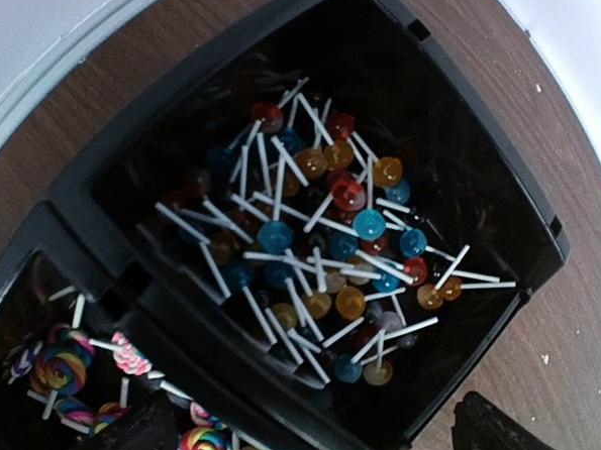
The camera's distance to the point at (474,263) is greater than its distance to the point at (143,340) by 9 centimetres.
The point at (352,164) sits 16 centimetres from the camera.
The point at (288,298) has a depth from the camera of 15 centimetres.
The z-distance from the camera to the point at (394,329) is 16 centimetres.
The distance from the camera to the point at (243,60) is 9 centimetres.
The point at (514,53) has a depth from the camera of 20 centimetres.
